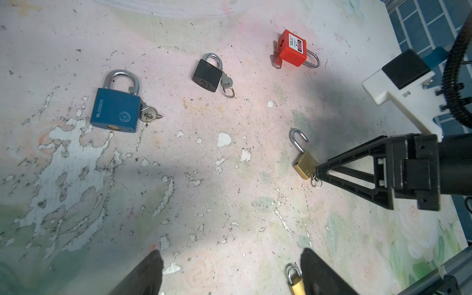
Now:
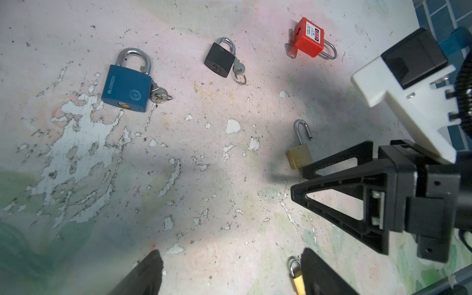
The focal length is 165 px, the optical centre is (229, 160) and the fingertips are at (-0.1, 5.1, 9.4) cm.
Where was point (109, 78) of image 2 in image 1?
[97, 101]
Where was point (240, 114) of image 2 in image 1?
[230, 126]
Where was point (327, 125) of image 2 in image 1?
[315, 131]
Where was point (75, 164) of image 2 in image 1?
[65, 191]
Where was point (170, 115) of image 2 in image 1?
[161, 134]
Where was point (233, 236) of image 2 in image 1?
[230, 249]
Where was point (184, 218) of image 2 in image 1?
[180, 235]
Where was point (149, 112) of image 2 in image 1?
[140, 132]
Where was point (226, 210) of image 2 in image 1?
[222, 223]
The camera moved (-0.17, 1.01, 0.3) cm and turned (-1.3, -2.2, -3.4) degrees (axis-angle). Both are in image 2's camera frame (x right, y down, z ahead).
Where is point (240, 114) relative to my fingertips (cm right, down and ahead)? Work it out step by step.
Same point in image 1: (230, 126)
Lens distortion: small
Without the rotation = (230, 126) rotated by (1.3, 2.2, 3.4) degrees = (238, 122)
Parallax in y = 122 - 114 = 8 px, too small to triangulate
Depth by eye: about 21.6 cm
Right of the camera: about 1.3 cm
Down from the camera: about -5.7 cm
From the fingertips = (right, down, depth) - fingertips = (1.3, -5.7, 21.6) - (-0.1, 5.1, 9.4) = (1.4, -10.8, 12.2) cm
Is that point where the fingertips would close? no
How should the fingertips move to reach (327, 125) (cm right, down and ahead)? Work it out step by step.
Same point in image 1: (315, 131)
Lens distortion: small
Without the rotation = (315, 131) rotated by (1.3, 2.2, 3.4) degrees = (325, 132)
Parallax in y = 132 - 125 = 7 px, too small to triangulate
Depth by eye: about 27.3 cm
Right of the camera: about 16.2 cm
Down from the camera: about -5.5 cm
From the fingertips = (right, down, depth) - fingertips = (16.2, -5.5, 27.3) - (-0.1, 5.1, 9.4) = (16.3, -10.6, 17.9) cm
Is that point where the fingertips would close? no
